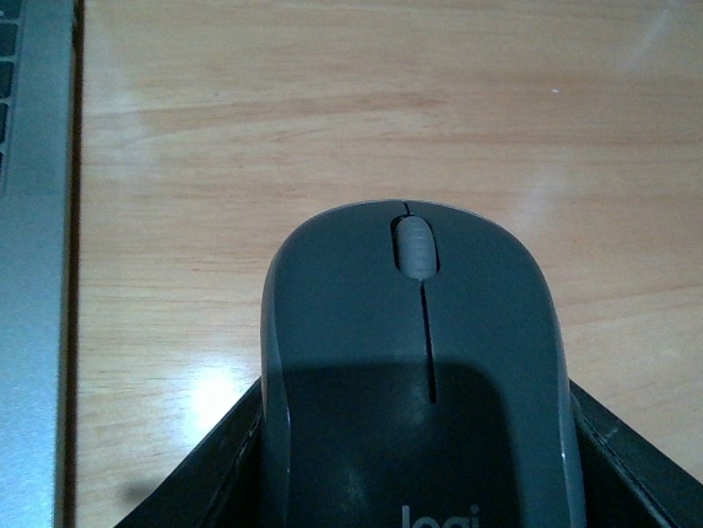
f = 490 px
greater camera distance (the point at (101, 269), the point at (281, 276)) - The point at (101, 269).
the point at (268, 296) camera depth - 90 millimeters.
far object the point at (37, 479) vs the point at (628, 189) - The point at (628, 189).
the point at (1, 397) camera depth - 100 millimeters.
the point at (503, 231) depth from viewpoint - 102 millimeters.
